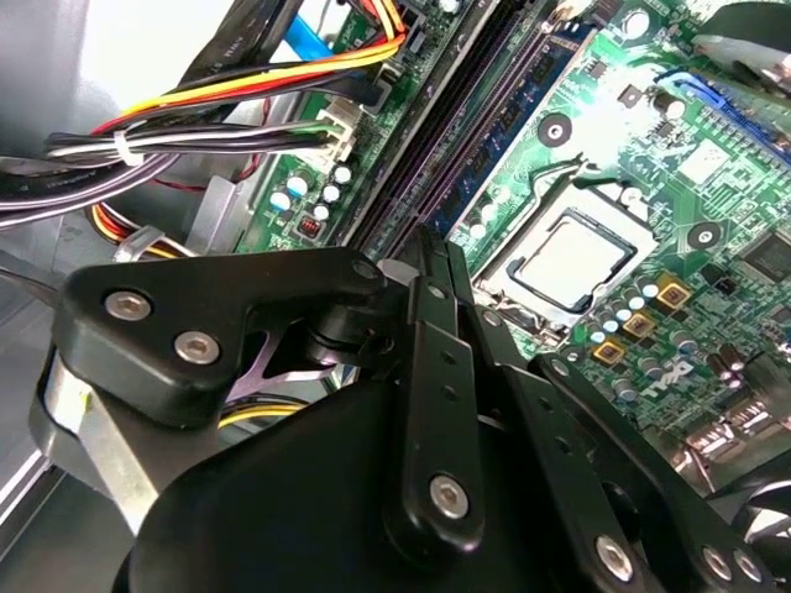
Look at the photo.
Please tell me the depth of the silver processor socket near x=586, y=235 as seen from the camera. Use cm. 18.9
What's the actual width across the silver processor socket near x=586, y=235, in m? 0.064
